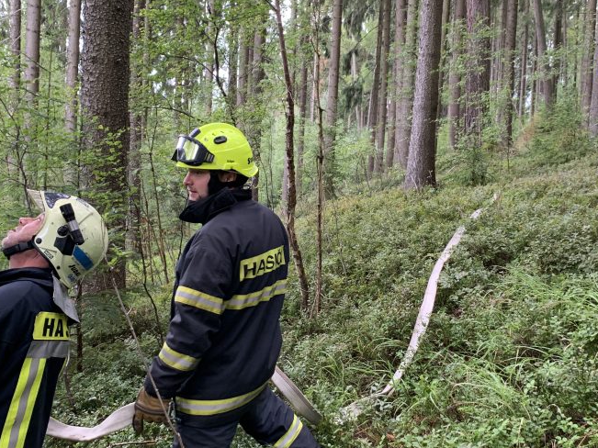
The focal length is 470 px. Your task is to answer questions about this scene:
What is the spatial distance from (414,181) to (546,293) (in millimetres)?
6462

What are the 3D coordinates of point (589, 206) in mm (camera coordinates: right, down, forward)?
(3750, -230, 6064)

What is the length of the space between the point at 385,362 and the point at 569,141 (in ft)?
32.0

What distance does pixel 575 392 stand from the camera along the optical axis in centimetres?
283

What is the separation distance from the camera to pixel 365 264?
6352 millimetres

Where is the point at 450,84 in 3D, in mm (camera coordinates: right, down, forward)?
(5181, -4754, 16075)

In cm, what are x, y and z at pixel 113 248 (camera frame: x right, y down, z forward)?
(-179, 24, 452)

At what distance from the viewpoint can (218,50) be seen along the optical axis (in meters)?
6.22

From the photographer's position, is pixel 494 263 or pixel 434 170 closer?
pixel 494 263

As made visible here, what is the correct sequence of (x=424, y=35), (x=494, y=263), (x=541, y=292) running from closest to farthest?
1. (x=541, y=292)
2. (x=494, y=263)
3. (x=424, y=35)

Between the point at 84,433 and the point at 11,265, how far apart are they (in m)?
1.25

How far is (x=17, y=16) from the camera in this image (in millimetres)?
12373

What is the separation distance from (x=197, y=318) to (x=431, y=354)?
2315 millimetres

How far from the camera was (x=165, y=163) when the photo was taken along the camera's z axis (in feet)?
23.2

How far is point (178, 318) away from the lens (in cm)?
239

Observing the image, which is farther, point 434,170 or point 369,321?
point 434,170

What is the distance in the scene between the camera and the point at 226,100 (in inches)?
220

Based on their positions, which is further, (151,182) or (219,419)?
(151,182)

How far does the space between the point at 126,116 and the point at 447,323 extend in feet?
14.3

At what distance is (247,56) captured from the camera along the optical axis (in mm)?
15340

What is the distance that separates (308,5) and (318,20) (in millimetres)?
631

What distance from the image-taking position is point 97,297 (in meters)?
4.86

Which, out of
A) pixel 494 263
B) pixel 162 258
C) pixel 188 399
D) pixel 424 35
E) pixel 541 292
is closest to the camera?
pixel 188 399
